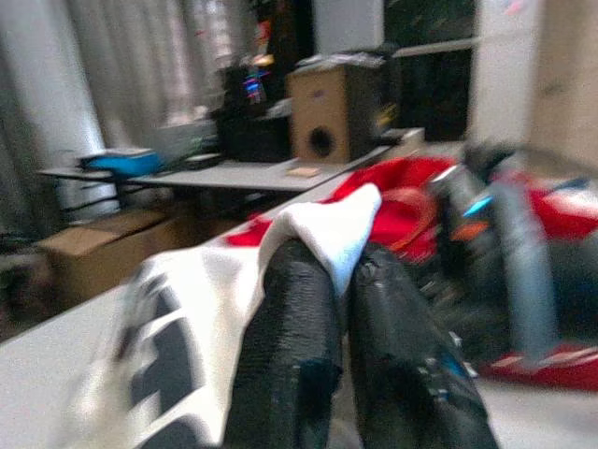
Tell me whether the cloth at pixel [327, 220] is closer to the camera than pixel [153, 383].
yes

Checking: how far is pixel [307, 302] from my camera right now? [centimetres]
approximately 6.3 cm

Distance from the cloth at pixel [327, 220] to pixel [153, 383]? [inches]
approximately 6.1 in

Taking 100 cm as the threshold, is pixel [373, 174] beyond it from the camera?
no

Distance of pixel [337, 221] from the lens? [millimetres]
approximately 83 mm

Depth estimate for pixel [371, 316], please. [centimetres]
approximately 6.6 cm

